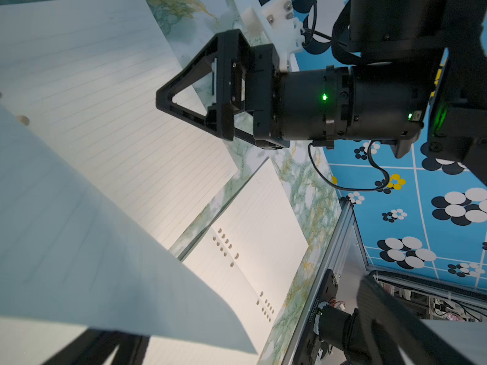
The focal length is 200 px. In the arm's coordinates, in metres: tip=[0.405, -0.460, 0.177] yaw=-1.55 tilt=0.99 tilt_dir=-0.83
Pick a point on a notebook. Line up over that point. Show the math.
Notebook: at (75, 62)
Where the gripper would land: (134, 242)
Offset right in the picture ≈ -0.054 m
Offset up in the picture ≈ 0.142 m
Picture right, in the arm's axes = (cos(yaw), sin(yaw)) = (cos(-1.55), sin(-1.55)) = (0.021, -1.000)
Picture up, in the arm's axes = (-sin(yaw), cos(yaw)) = (1.000, 0.021)
Move = offset right × picture right + offset up × picture up = -0.054 × (0.021, -1.000) + 0.142 × (1.000, 0.021) = (0.141, 0.057) m
Goal = tip + move = (0.405, -0.460) + (0.141, 0.057) = (0.546, -0.403) m
Distance to move = √(0.141² + 0.057²) = 0.152 m
Lined up before moving (within 0.02 m)? 0.152 ≥ 0.02, so no
